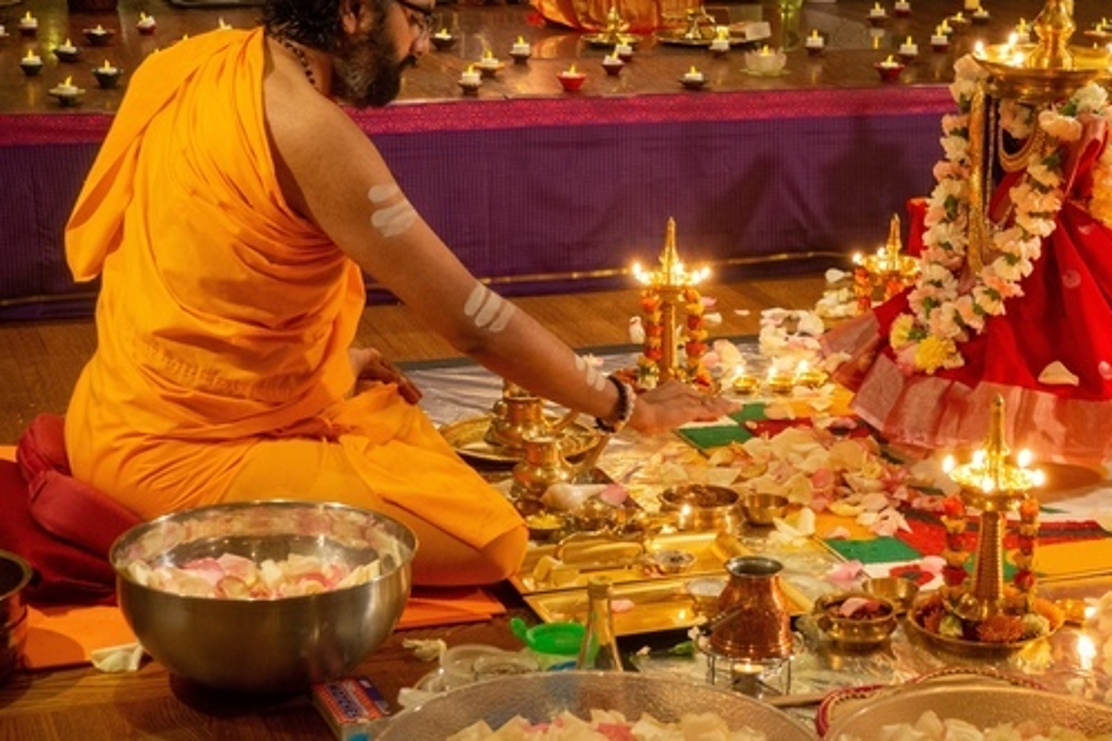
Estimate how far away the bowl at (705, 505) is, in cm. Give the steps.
Edges: (660, 507), (739, 508)
Actual span ≈ 10.8 cm
Apparent span = sqrt((739 - 660)^2 + (508 - 507)^2) = 79 px
Focal length ≈ 2240 px
Depth = focal length * actual span / apparent span = 2240 * 10.8 / 79 = 306.2 cm
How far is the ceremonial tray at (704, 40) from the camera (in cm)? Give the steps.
Edges: (658, 42), (759, 36)
Actual span ≈ 24.6 cm
Apparent span = sqrt((759 - 658)^2 + (42 - 36)^2) = 101 px
Depth = focal length * actual span / apparent span = 2240 * 24.6 / 101 = 545.6 cm
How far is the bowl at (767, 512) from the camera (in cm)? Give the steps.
Edges: (741, 508), (787, 508)
Actual span ≈ 6.3 cm
Apparent span = 787 - 741 = 46 px
Depth = focal length * actual span / apparent span = 2240 * 6.3 / 46 = 306.8 cm
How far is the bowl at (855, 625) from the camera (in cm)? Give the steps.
Edges: (812, 614), (898, 614)
Actual span ≈ 10.1 cm
Apparent span = 898 - 812 = 86 px
Depth = focal length * actual span / apparent span = 2240 * 10.1 / 86 = 263.1 cm
